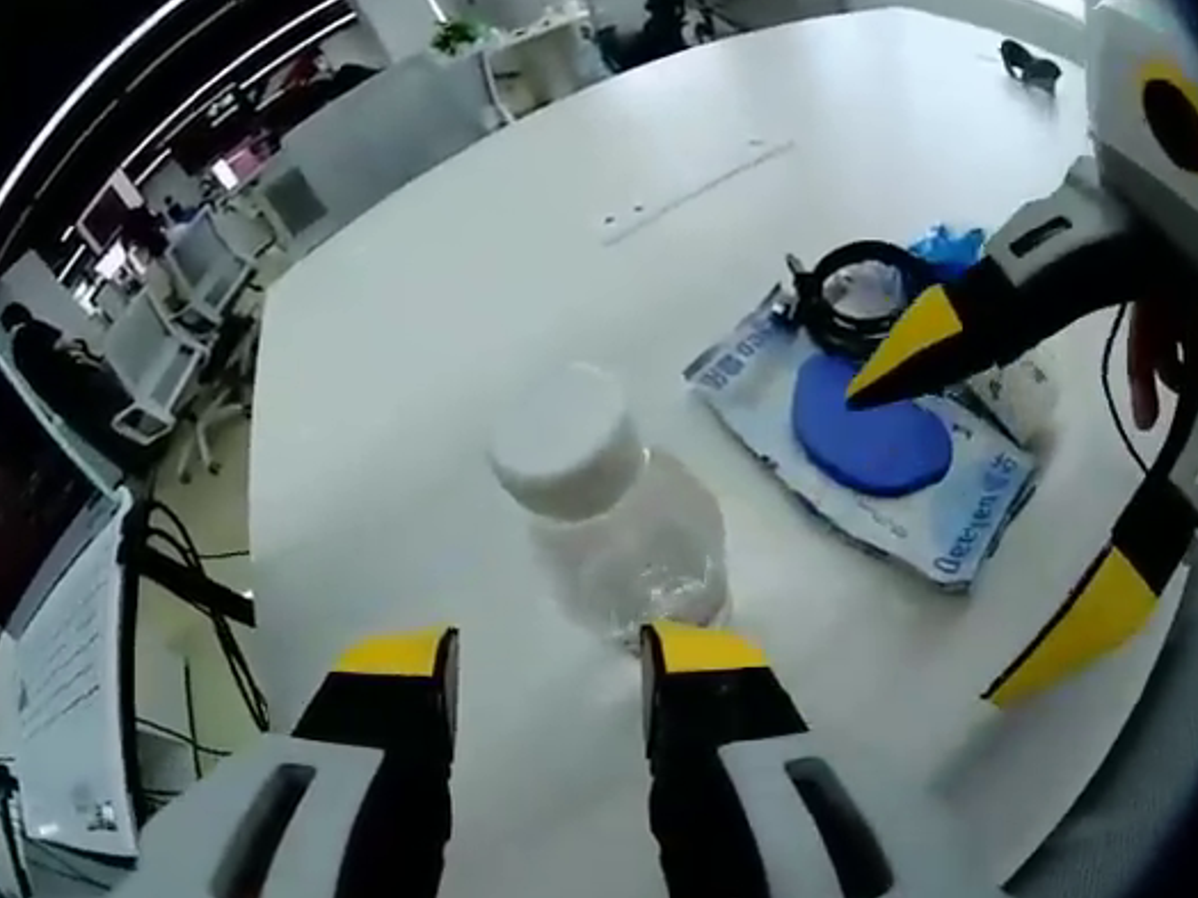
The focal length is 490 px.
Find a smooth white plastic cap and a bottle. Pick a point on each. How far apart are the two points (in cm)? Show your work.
Smooth white plastic cap: pixel (565, 455), depth ~ 9.0 cm
Bottle: pixel (627, 531), depth ~ 10.8 cm
Gap across the image ~ 2.4 cm
Depth gap = 10.8 - 9.0 = 1.8 cm
Total distance = sqrt(gap across the image**2 + depth gap**2) = sqrt(2.4**2 + 1.8**2) = 3.0 cm
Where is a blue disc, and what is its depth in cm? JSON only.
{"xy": [885, 451], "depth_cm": 21.4}
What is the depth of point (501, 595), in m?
0.273
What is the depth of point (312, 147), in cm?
92.5
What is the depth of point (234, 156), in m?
2.329
